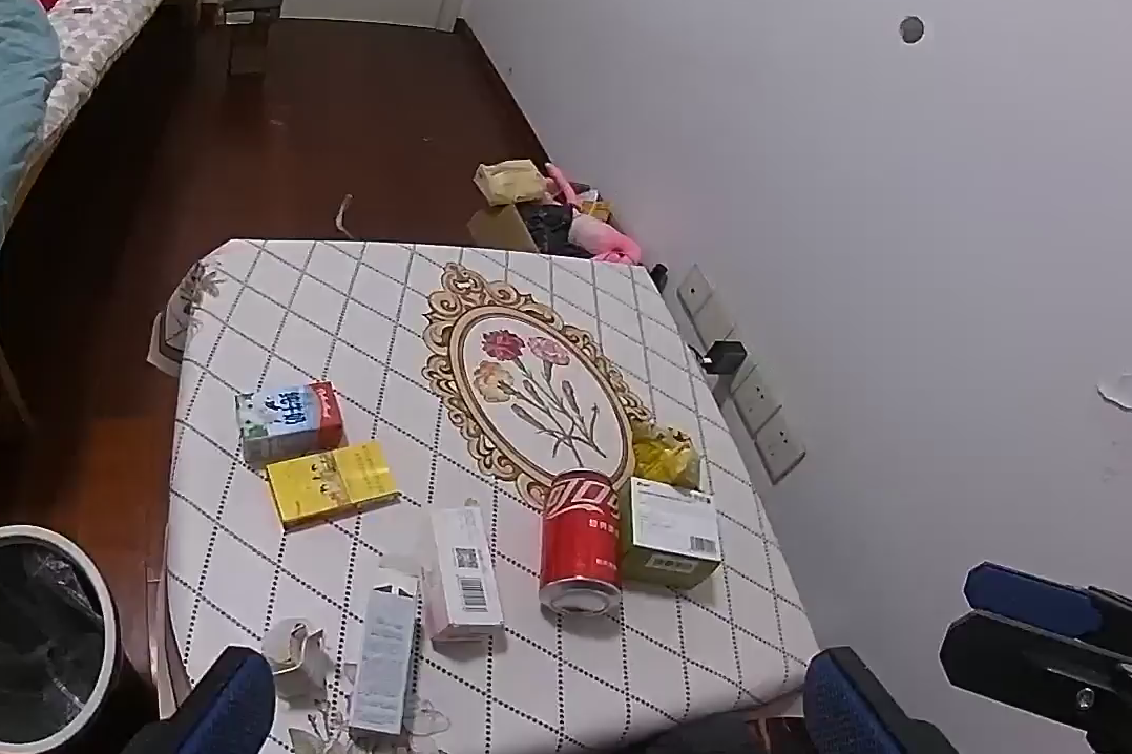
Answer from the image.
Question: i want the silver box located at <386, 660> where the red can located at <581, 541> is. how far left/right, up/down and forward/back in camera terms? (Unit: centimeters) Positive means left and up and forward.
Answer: (-13.8, +7.5, +7.6)

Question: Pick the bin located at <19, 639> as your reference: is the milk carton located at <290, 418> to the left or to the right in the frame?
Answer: right

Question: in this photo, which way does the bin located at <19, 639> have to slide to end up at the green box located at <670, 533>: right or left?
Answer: right

